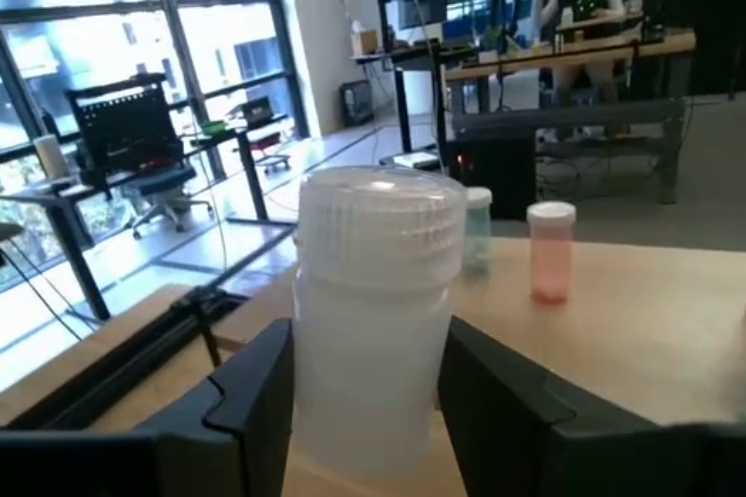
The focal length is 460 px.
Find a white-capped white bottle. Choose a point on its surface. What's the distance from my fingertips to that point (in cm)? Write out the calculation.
Where the fingertips would meet: at (368, 336), depth ≈ 10.9 cm
White-capped white bottle: at (375, 285), depth ≈ 8.2 cm
Ahead = object depth − fingertip depth = 8.2 − 10.9 = -2.7 cm
Right of the fingertips ≈ -0.2 cm
Down from the fingertips ≈ -1.4 cm
Straight-line distance = √(ahead² + right² + down²) = √((-2.7)² + (-0.2)² + (-1.4)²) = 3.0 cm
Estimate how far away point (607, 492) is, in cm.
4.9
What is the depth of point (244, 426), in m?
0.06
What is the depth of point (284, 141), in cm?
538.2
